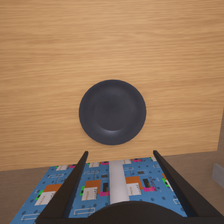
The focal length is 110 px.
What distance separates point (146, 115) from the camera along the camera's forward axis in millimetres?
335

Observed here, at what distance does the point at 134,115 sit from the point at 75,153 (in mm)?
225

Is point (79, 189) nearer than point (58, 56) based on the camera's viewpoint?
No

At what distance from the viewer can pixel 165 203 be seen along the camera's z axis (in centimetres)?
55.0

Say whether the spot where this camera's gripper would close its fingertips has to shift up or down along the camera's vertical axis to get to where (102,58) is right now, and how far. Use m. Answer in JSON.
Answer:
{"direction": "up", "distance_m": 0.198}

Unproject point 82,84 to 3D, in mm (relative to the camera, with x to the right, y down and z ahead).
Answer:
(-84, -76, 307)

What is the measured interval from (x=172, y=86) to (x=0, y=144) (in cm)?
54.8

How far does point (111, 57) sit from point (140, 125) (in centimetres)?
20.9

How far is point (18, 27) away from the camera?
0.886 feet

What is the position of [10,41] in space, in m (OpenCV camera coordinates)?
(-0.257, -0.178, 0.276)

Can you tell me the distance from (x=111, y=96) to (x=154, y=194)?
0.617m

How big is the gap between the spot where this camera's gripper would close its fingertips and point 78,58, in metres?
0.265

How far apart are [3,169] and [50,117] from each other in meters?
0.242

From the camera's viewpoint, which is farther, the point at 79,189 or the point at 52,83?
the point at 79,189

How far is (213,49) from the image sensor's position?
302mm

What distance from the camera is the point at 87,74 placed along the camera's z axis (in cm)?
30.1

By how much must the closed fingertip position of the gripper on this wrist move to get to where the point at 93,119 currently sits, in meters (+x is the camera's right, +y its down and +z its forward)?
(-0.067, -0.031, 0.180)

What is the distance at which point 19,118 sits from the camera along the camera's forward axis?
1.048ft

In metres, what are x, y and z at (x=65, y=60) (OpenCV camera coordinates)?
(-0.123, -0.138, 0.291)

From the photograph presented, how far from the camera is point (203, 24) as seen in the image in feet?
0.943

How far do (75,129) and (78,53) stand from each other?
8.39 inches

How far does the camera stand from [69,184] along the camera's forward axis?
9.1cm

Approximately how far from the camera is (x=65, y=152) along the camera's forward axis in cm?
35.0

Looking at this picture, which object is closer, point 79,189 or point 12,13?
point 12,13
